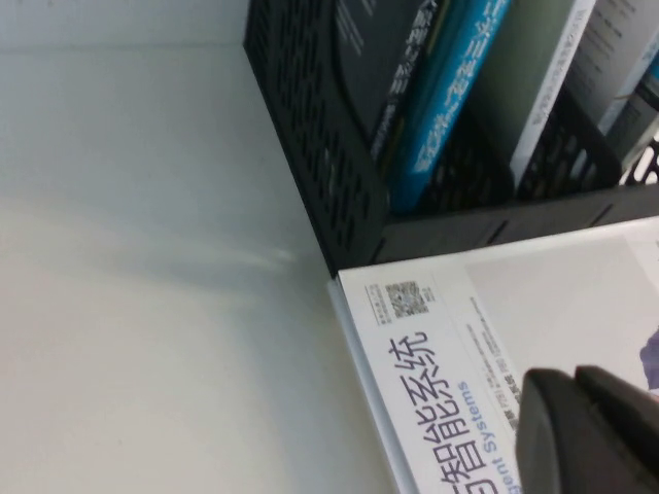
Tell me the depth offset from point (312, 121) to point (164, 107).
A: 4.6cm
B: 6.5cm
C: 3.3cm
B: 6.5cm
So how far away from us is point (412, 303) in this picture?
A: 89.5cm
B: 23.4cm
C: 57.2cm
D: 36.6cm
D: 36.6cm
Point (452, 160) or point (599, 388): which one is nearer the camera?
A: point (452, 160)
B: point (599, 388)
B: point (599, 388)
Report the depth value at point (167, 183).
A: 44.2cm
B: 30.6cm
A: 44.2cm
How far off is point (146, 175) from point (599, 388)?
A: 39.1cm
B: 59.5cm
A: 39.1cm
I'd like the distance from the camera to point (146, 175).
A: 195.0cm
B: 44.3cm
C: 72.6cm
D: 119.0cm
B: 44.3cm
